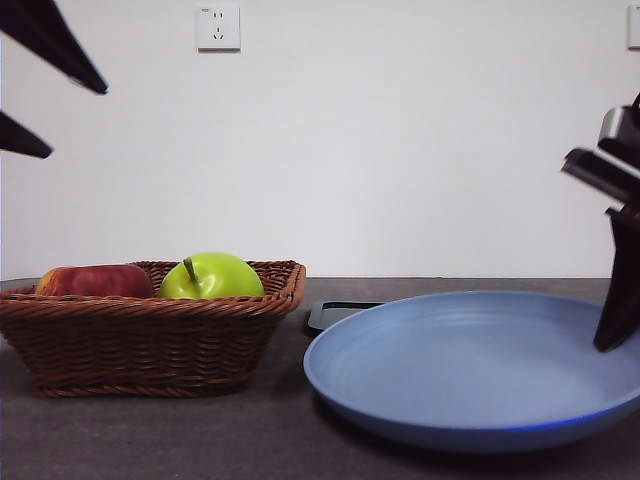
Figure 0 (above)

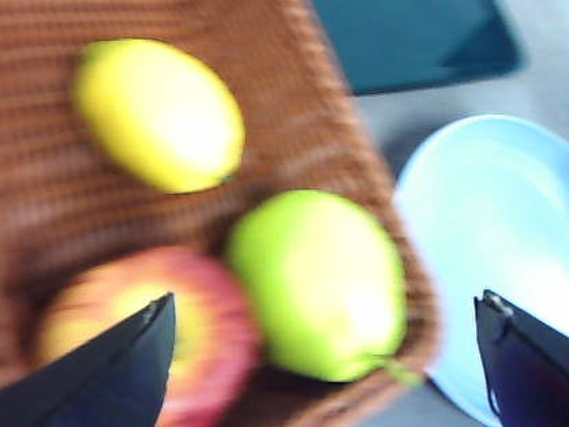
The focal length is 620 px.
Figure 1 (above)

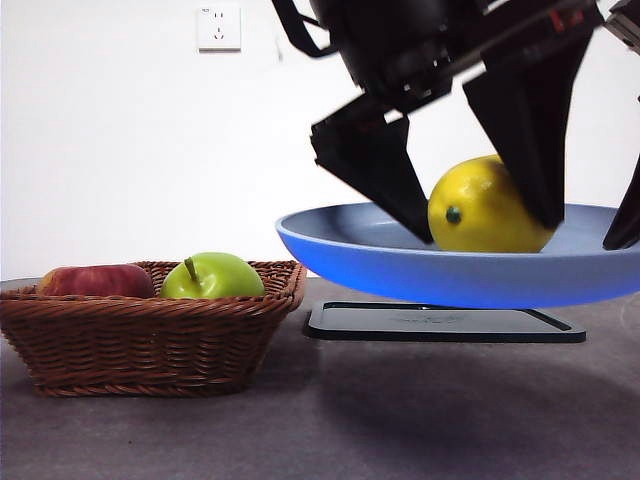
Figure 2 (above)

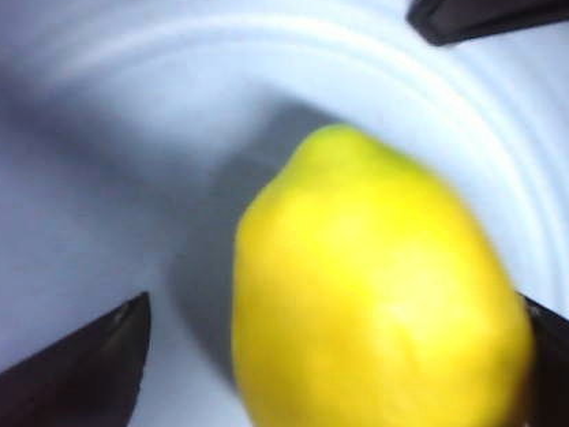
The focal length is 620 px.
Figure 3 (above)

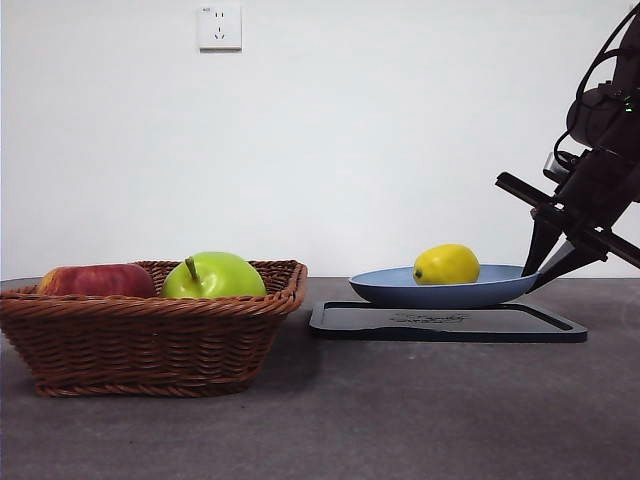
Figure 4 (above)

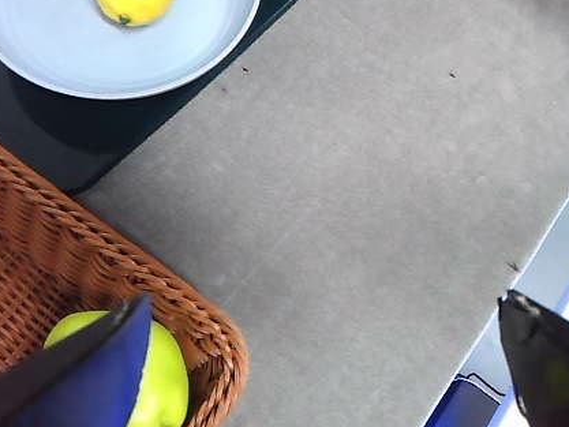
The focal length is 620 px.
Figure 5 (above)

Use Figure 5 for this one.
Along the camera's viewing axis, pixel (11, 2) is 46 cm out.
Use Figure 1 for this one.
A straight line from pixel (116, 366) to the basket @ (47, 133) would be 23 cm long.
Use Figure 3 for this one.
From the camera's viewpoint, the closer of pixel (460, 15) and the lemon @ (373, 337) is the lemon @ (373, 337).
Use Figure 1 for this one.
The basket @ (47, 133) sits 29 cm from the camera.
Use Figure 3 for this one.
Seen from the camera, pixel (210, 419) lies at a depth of 16 cm.
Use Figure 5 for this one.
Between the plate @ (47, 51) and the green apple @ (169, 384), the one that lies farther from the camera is the plate.
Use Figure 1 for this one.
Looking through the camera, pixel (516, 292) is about 41 cm away.
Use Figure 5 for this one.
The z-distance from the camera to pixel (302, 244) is 43 cm.
